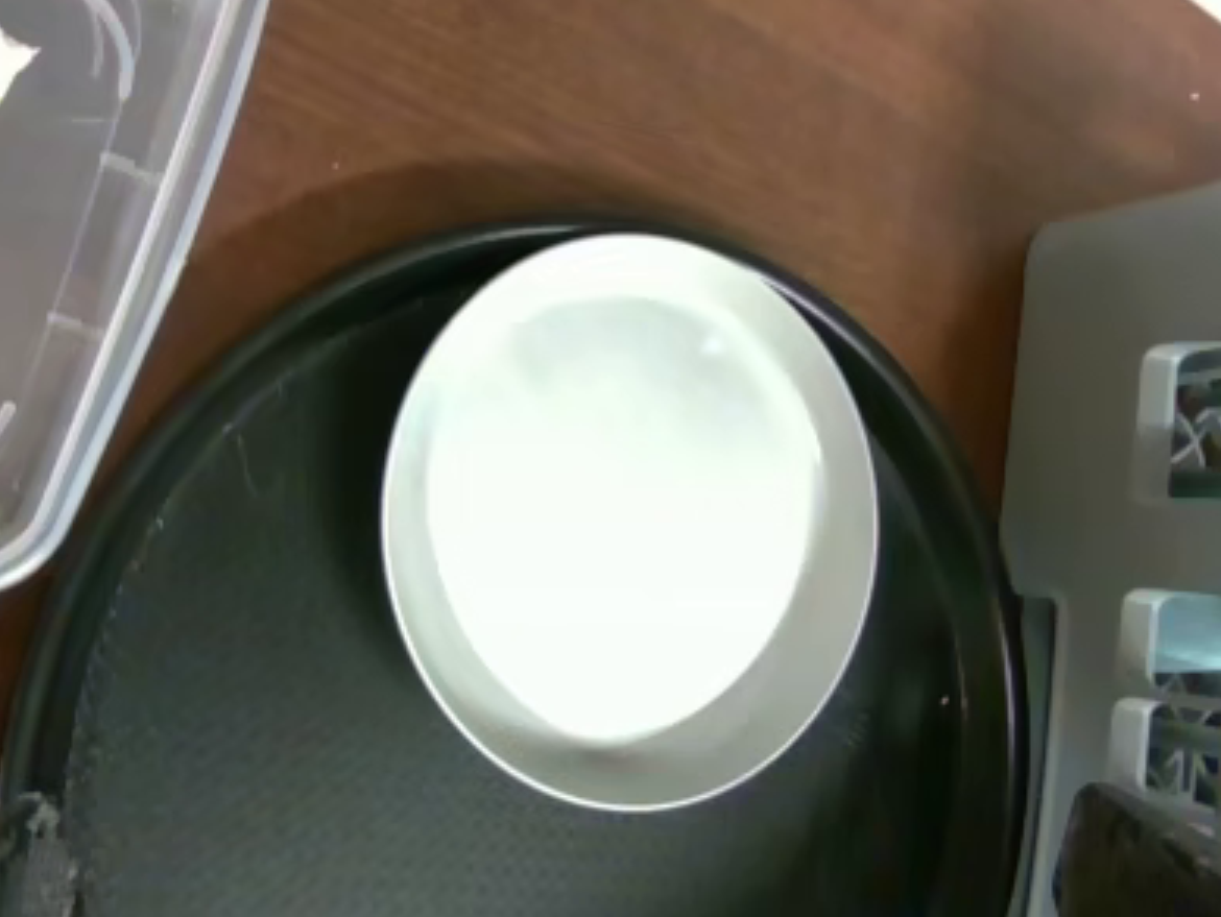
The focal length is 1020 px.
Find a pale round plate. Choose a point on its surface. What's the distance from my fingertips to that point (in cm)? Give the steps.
Where the fingertips would meet: at (567, 847), depth ≈ 9.5 cm
Pale round plate: at (630, 511), depth ≈ 35.2 cm
Ahead = object depth - fingertip depth = 35.2 - 9.5 = 25.7 cm
Right of the fingertips ≈ 1.9 cm
Down from the fingertips ≈ -2.5 cm
Straight-line distance = sqrt(ahead^2 + right^2 + down^2) = sqrt(25.7^2 + 1.9^2 + (-2.5)^2) = 25.9 cm
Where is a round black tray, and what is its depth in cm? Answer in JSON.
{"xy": [345, 893], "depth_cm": 30.0}
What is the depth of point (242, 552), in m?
0.293
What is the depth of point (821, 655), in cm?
36.7
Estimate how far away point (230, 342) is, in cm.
29.7
